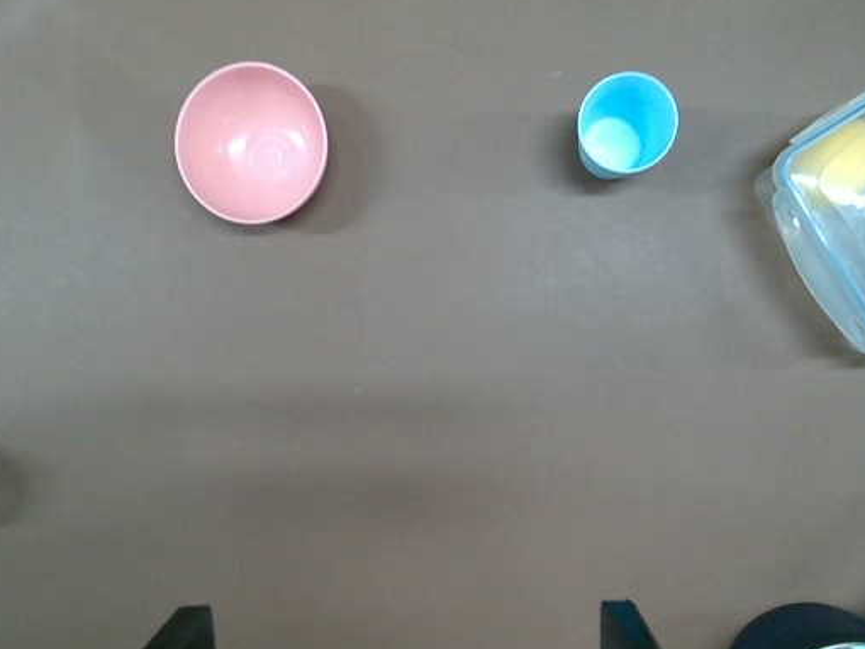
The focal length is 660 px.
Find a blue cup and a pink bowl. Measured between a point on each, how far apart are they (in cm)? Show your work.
Blue cup: pixel (628, 116), depth ≈ 56.4 cm
Pink bowl: pixel (251, 139), depth ≈ 59.1 cm
Offset in the image plane ≈ 33.4 cm
Depth offset = 59.1 - 56.4 = 2.7 cm
Distance = √(offset in the image plane² + depth offset²) = √(33.4² + 2.7²) = 33.5 cm
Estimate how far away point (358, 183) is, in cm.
60.5
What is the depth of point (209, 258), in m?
0.62
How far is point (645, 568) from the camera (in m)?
0.62
